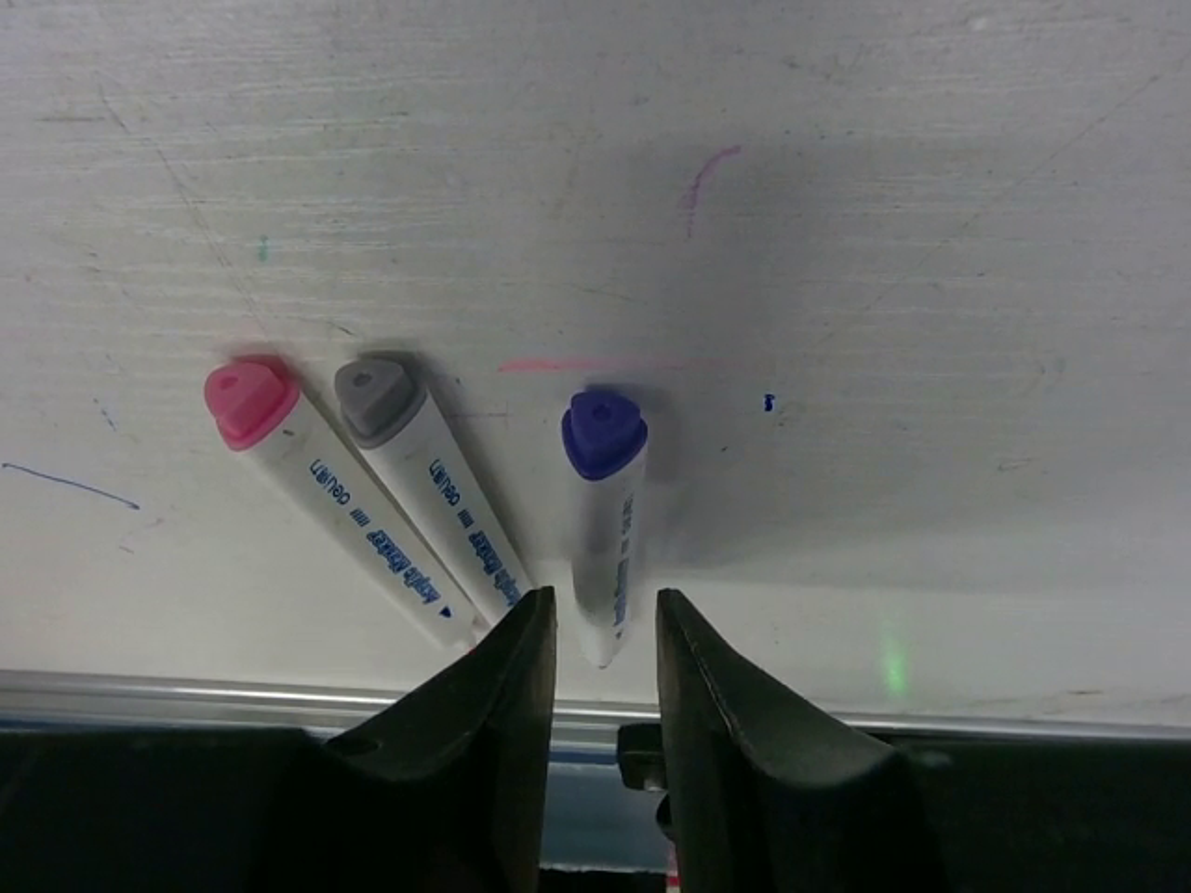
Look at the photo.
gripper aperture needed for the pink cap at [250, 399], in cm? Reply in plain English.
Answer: I'd put it at 1.2cm.
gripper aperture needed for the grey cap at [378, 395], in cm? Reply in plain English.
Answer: I'd put it at 1.2cm.
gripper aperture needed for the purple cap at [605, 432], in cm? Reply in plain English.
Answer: I'd put it at 1.2cm.
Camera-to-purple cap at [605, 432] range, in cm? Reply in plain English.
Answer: Estimated at 10.6cm.
